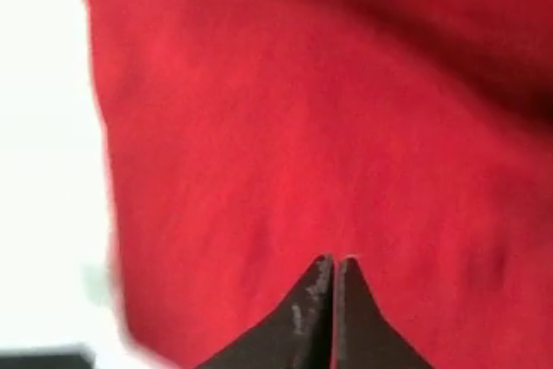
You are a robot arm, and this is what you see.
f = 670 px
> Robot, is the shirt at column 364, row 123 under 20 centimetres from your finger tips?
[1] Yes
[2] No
[1] Yes
